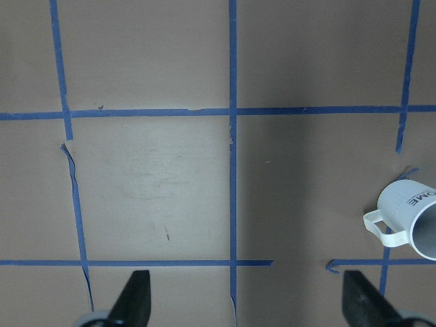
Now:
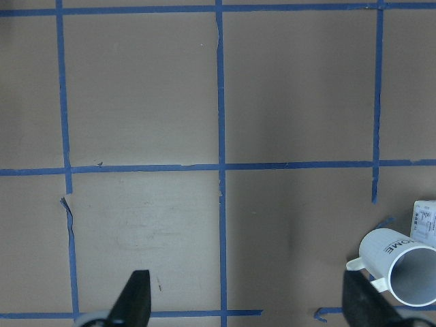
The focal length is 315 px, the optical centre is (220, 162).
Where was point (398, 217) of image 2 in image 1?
[425, 168]
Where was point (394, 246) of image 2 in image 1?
[419, 198]
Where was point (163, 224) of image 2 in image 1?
[170, 173]
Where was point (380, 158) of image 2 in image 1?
[409, 103]
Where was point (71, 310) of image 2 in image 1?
[78, 258]
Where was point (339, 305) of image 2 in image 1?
[353, 258]
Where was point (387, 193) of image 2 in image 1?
[413, 142]
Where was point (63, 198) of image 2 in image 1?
[63, 144]
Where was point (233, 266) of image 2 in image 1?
[243, 216]
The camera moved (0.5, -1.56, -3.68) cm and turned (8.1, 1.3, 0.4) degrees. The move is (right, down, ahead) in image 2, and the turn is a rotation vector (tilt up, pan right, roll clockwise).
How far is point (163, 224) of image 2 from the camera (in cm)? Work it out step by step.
Match in image 1: (170, 173)
Lens distortion: small
Without the rotation = (170, 173) rotated by (-8.1, -1.3, -0.4) degrees = (162, 219)
Disparity in y = 219 - 224 = -5 px, too small to triangulate
Depth ≈ 50.3 cm
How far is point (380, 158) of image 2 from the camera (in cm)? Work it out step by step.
Match in image 1: (409, 103)
Lens distortion: small
Without the rotation = (409, 103) rotated by (-8.1, -1.3, -0.4) degrees = (396, 147)
Disparity in x = 396 - 380 = 16 px
Pixels from centre = 396 - 220 = 176 px
Depth = (focal length * move right - pixels from centre * move ahead) / disparity = (315 * 0.5 - 176 * (-3.68)) / 16 = (157.5 - (-647.68)) / 16 = 805.18 / 16 = 50.3 cm
